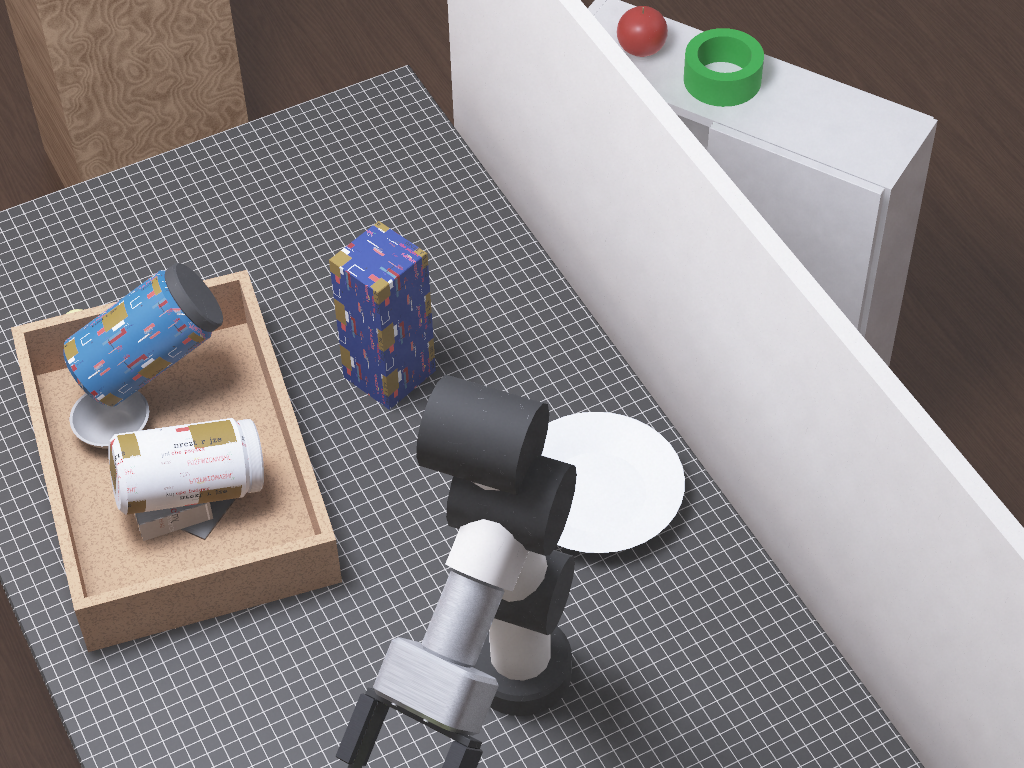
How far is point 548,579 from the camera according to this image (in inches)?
72.34

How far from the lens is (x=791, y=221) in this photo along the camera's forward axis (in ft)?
9.470

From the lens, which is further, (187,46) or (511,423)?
(187,46)

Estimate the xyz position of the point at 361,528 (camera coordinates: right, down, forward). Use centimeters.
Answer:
(-15.5, 14.9, 211.6)

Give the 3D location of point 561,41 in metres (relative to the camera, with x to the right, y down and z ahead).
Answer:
(0.054, -0.376, 2.246)

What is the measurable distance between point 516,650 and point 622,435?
33.8 cm

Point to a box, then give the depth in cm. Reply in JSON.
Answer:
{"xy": [383, 314], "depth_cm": 209.8}

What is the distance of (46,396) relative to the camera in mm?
2230

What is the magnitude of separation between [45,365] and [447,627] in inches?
31.89

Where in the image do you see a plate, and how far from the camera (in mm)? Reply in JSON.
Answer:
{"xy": [615, 480], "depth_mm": 2145}

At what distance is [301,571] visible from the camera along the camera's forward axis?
6.686 ft

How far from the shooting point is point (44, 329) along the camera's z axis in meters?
2.200

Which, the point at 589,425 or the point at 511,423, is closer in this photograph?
the point at 511,423

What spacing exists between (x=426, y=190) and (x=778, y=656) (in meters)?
0.741

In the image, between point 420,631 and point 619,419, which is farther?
point 619,419

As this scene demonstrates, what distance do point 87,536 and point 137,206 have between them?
0.476 metres

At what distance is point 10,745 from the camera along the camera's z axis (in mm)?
3003

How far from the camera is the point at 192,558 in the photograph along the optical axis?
2.092 m

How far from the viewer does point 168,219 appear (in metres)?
2.401
